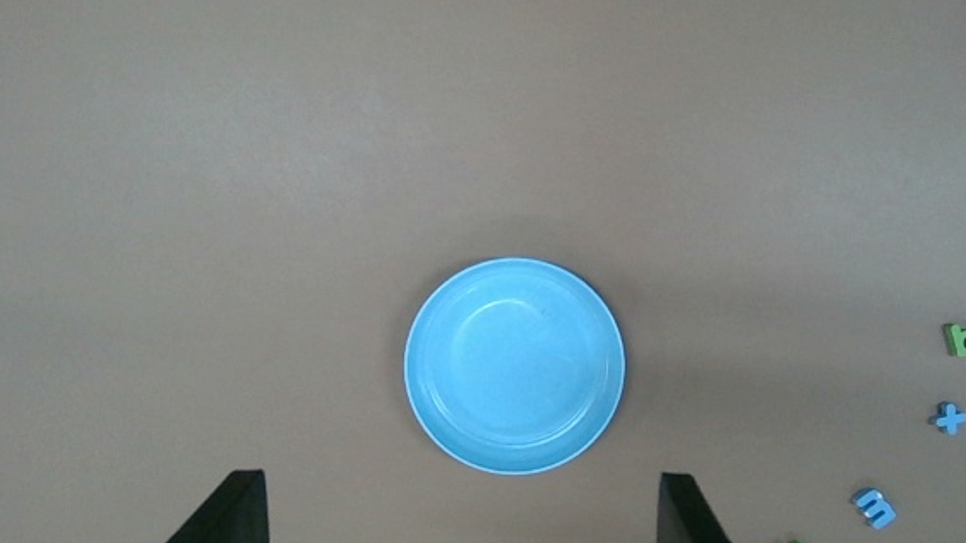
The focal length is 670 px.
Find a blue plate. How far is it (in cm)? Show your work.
Location: (516, 348)
Edge pixels: (405, 366), (624, 366)
Size in pixels = 624 - 405 = 219 px
True size ~ 19.9 cm
Depth = focal length * true size / size in pixels = 670 * 19.9 / 219 = 60.9 cm
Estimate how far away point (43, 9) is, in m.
0.598
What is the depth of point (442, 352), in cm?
61.7
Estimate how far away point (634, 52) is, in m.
0.603
